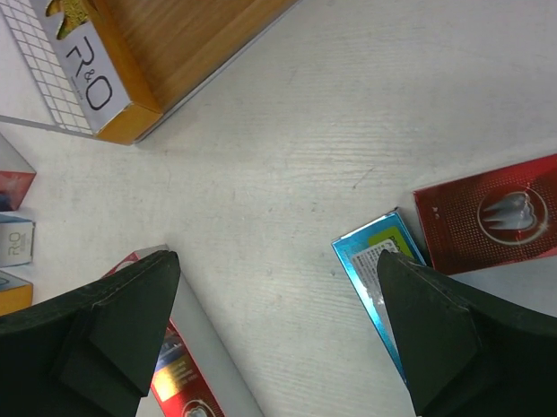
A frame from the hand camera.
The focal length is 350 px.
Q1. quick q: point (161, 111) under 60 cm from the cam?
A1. yep

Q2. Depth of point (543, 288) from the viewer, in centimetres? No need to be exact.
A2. 23 cm

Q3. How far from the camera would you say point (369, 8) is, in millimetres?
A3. 256 mm

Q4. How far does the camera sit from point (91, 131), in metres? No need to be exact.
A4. 0.28 m

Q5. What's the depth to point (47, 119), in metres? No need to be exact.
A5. 0.38 m

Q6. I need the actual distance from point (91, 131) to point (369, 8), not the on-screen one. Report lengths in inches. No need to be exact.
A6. 9 in

